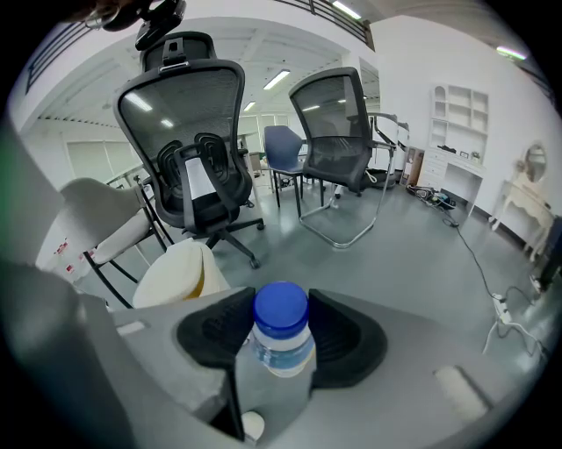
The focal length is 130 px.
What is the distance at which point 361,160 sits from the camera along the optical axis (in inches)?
22.96

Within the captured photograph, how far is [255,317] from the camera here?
0.088 metres

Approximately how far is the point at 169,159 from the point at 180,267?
0.460 meters

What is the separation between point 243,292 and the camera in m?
0.093

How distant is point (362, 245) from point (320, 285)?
17.71 inches

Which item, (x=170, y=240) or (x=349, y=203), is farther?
(x=349, y=203)

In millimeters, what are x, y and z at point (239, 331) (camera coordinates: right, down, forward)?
(-32, 81, 81)

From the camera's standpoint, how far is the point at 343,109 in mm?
480

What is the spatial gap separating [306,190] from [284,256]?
1220mm

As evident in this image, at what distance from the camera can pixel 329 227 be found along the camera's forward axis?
41.50 inches

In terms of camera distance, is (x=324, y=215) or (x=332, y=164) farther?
(x=324, y=215)

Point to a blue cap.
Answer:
(282, 307)

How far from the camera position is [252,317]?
0.097 m

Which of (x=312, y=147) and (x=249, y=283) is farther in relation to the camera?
(x=312, y=147)

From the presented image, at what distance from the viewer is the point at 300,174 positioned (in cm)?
101.9

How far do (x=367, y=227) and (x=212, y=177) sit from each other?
1082 millimetres

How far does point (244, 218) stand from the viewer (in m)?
1.078

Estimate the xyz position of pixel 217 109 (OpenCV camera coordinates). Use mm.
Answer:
(-262, -468, 404)
